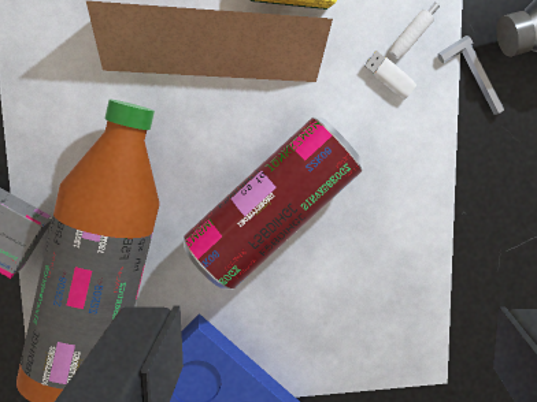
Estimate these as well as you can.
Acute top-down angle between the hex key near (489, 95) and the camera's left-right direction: 58 degrees
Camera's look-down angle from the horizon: 77 degrees
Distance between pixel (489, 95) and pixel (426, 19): 3.1in
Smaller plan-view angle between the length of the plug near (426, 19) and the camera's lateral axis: 50 degrees
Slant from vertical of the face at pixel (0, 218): 90 degrees
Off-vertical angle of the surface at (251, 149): 90 degrees
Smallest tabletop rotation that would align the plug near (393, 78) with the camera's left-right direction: 37 degrees
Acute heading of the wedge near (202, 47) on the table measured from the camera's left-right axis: 2 degrees
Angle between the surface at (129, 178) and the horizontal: 38 degrees
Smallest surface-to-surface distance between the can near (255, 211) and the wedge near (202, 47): 1.2in
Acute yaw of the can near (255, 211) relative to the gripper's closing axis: 42 degrees
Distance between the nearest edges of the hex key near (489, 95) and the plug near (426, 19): 0.8in
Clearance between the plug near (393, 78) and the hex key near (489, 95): 1.1in
